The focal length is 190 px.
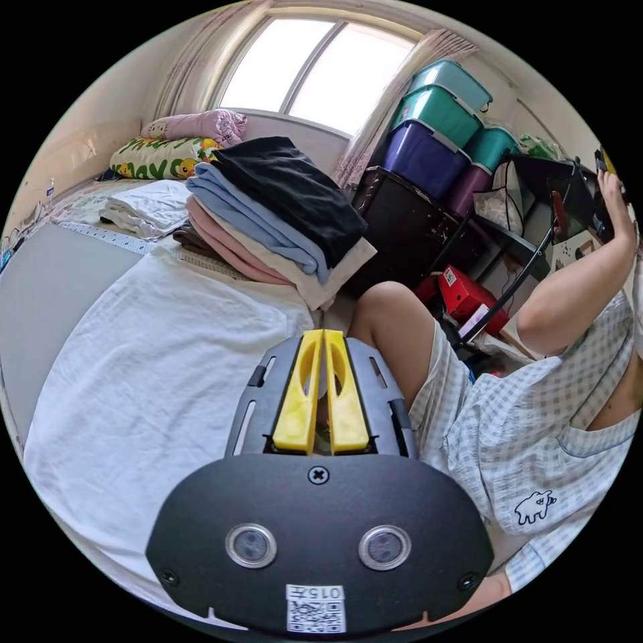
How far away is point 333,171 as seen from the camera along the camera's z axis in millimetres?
1143

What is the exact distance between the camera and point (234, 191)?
27.3cm

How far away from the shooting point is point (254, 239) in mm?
311

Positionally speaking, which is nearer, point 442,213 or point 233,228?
point 233,228

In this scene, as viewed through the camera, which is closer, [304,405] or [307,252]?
[304,405]

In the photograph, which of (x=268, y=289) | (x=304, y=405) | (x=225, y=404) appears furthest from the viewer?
(x=268, y=289)

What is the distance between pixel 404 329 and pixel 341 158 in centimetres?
143.3

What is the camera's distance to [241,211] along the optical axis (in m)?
0.294

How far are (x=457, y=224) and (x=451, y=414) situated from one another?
0.988 m

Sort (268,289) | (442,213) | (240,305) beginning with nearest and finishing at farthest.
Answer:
(240,305) < (268,289) < (442,213)

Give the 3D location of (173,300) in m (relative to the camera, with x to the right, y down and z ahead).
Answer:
(-0.213, -0.038, 0.212)

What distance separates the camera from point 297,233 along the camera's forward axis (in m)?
0.301

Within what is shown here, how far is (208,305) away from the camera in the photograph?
229 millimetres

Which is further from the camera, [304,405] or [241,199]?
[241,199]

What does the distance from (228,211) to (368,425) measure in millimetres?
397

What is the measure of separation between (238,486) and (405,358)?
401 mm

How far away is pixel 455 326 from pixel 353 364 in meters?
0.805

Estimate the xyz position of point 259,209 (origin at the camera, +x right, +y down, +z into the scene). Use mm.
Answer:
(-119, -213, 290)

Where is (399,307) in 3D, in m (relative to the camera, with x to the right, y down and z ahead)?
(0.165, -0.045, 0.395)

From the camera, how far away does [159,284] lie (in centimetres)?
21.7

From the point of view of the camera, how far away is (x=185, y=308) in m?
0.213

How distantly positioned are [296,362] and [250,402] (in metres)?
0.032

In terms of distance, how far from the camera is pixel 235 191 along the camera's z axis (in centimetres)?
27.4
